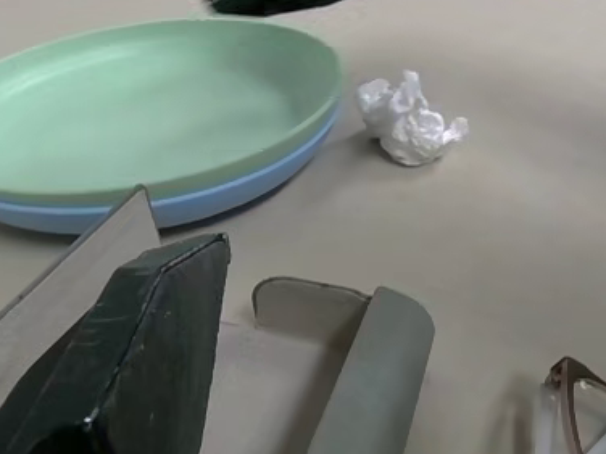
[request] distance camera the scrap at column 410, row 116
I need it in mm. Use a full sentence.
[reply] The distance from the camera to the scrap at column 410, row 116 comes out to 297 mm.
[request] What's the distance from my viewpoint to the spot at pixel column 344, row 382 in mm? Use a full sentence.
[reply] Looking through the camera, the spot at pixel column 344, row 382 is about 157 mm away.
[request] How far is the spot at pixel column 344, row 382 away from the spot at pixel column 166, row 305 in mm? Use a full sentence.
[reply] The estimated distance from the spot at pixel column 166, row 305 to the spot at pixel column 344, row 382 is 88 mm.
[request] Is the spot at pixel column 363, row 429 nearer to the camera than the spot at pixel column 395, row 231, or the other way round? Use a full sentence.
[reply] For the spot at pixel column 395, row 231 versus the spot at pixel column 363, row 429, closer to the camera is the spot at pixel column 363, row 429.
